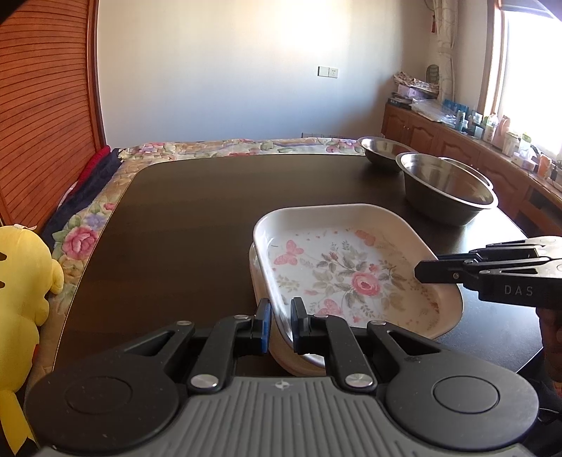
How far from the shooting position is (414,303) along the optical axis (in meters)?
0.179

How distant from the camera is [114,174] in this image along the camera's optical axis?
2.977 feet

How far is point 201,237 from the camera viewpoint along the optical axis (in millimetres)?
273

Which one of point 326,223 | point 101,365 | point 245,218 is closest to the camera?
point 101,365

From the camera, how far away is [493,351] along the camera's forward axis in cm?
17.1

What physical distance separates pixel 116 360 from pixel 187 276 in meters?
0.172

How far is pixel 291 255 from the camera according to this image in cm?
20.6

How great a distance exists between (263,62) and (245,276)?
2.048 meters

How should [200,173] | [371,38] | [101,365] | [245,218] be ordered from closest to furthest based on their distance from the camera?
[101,365], [245,218], [200,173], [371,38]

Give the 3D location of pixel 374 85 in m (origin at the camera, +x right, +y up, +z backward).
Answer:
(0.804, 1.403, -1.912)

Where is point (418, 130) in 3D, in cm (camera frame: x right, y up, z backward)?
(104.1, 86.5, -168.5)

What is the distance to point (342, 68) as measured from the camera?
70.75 inches

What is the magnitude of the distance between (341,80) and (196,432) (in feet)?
7.755

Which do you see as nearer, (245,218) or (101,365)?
(101,365)

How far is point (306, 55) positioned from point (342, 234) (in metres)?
2.096

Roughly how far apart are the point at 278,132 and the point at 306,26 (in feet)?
3.206

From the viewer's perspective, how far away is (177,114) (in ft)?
5.891

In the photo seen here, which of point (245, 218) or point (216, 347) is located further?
point (245, 218)

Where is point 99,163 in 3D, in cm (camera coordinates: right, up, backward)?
(-80.0, 34.5, -89.1)

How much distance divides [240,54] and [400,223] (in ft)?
6.702

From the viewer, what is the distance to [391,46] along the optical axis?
167.8 centimetres

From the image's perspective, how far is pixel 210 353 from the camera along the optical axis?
0.236ft

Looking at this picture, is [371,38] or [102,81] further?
[371,38]
